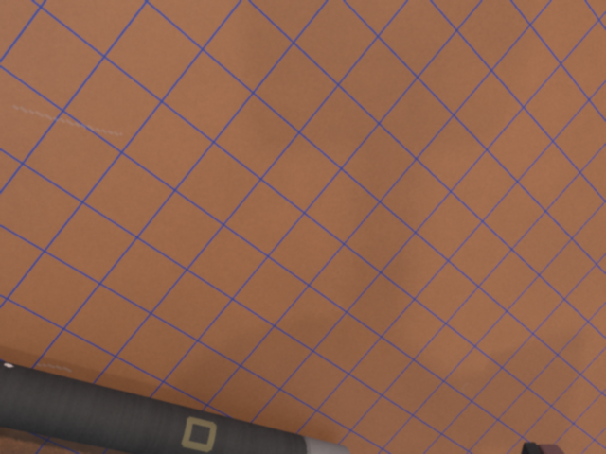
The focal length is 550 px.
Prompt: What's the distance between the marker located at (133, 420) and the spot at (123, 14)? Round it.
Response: The distance from the marker located at (133, 420) to the spot at (123, 14) is 3 inches.

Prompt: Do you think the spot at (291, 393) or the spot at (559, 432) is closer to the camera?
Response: For the spot at (291, 393) versus the spot at (559, 432), closer to the camera is the spot at (291, 393).

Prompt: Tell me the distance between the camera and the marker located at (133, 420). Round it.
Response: From where the picture was taken, the marker located at (133, 420) is about 4 inches away.

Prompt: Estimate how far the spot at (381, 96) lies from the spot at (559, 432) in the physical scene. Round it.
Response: In the real scene, the spot at (559, 432) and the spot at (381, 96) are separated by 4 inches, point to point.

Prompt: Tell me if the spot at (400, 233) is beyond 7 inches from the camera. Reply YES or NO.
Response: NO.

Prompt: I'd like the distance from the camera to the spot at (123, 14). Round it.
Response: The camera is separated from the spot at (123, 14) by 4 inches.

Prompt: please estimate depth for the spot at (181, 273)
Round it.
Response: The spot at (181, 273) has a depth from the camera of 4 inches.

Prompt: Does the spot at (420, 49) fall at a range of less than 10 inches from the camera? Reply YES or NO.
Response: YES.

